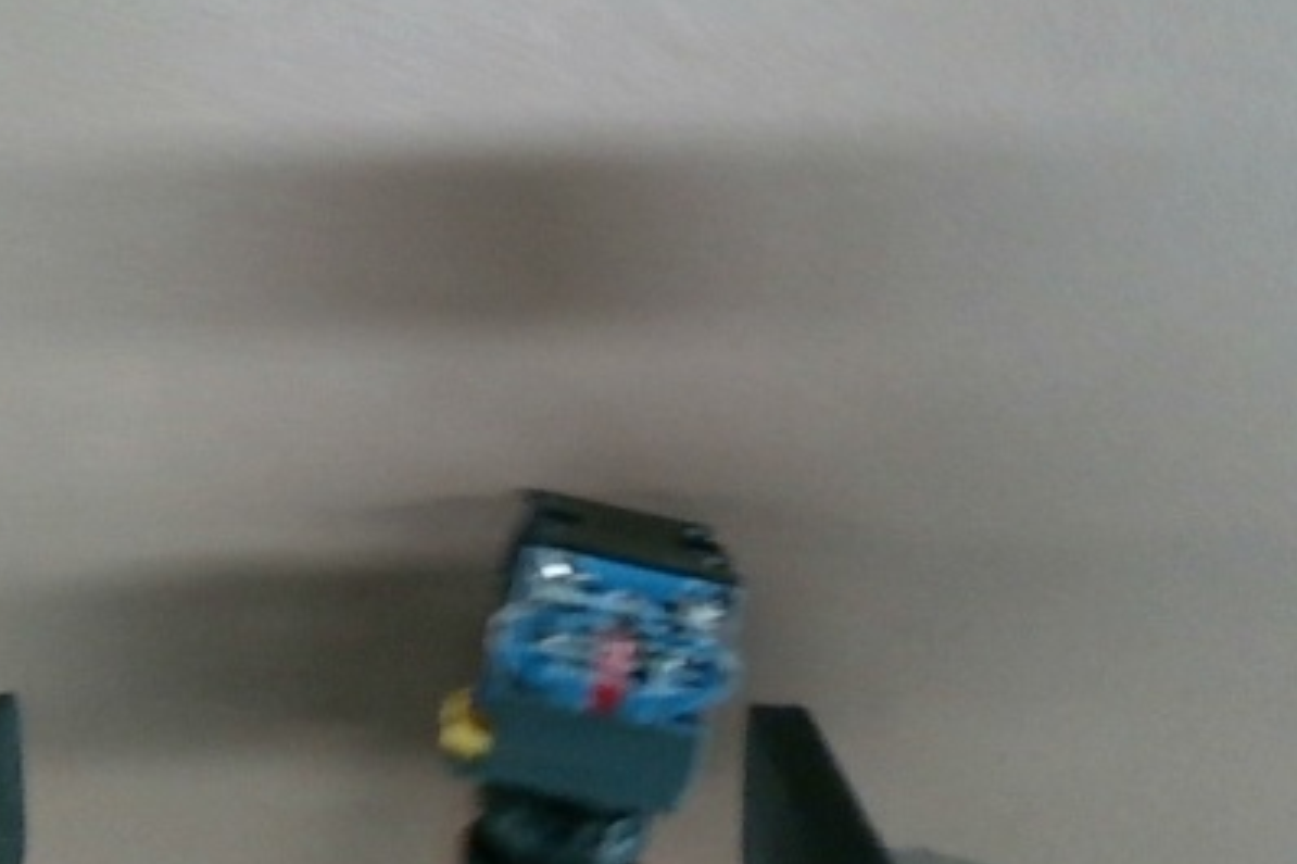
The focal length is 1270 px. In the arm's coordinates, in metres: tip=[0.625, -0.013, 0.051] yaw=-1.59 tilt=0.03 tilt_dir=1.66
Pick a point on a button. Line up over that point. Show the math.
Button: pixel (591, 748)
Where the gripper would land: (420, 592)
Offset right in the picture ~ 0.027 m
Offset up in the picture ~ -0.014 m
Picture right, in the arm's axes = (cos(yaw), sin(yaw)) = (cos(-1.59), sin(-1.59)) = (-0.019, -1.000)
Picture up, in the arm's axes = (-sin(yaw), cos(yaw)) = (1.000, -0.019)
Move = offset right * picture right + offset up * picture up = 0.027 * (-0.019, -1.000) + (-0.014) * (1.000, -0.019) = (-0.015, -0.027) m
Target = tip + move = (0.625, -0.013) + (-0.015, -0.027) = (0.610, -0.040) m
Length of the move = sqrt((-0.015)**2 + (-0.027)**2) = 0.031 m
Lined up already (within 0.02 m)? 0.031 >= 0.02, so no
